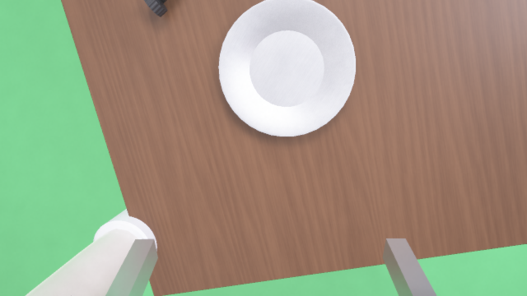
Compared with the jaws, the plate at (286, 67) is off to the right.
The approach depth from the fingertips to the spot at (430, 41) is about twenty-nine centimetres.
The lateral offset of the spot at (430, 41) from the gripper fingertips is nineteen centimetres right.
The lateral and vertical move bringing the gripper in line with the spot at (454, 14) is twenty-one centimetres right and eight centimetres up.
